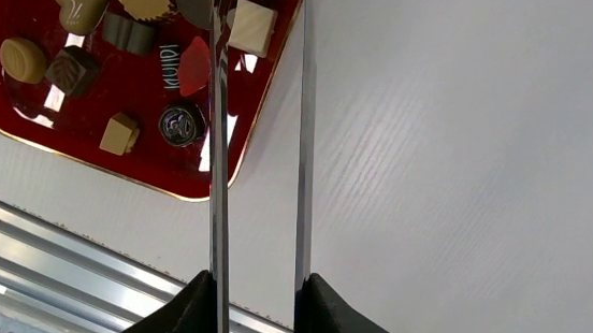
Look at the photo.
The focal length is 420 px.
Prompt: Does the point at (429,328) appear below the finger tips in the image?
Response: Yes.

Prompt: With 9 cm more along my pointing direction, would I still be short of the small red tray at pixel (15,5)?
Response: Yes.

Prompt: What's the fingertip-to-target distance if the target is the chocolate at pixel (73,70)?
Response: Approximately 17.7 cm.

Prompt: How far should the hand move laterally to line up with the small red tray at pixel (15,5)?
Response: 14.3 cm to the left.

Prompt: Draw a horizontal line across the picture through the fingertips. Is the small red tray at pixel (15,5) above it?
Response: Yes.

